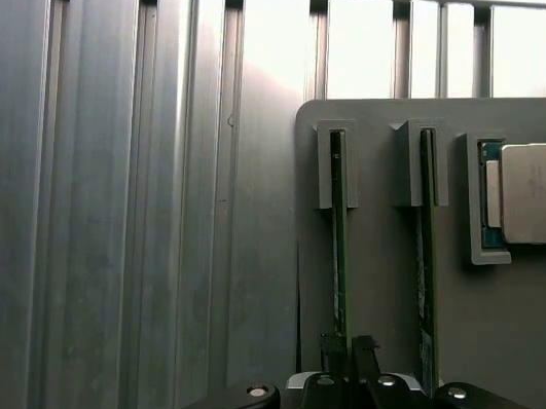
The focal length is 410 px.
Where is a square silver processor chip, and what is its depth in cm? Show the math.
Position in the image: (542, 175)
Endpoints: (543, 144), (543, 243)
Size in the image = 243 - 144 = 99 px
Actual size ≈ 4.2 cm
Depth = focal length * actual size / size in the image = 410 * 4.2 / 99 = 17.4 cm
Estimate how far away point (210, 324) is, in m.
0.184
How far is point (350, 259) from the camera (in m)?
0.180
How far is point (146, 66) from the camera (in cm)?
18.9
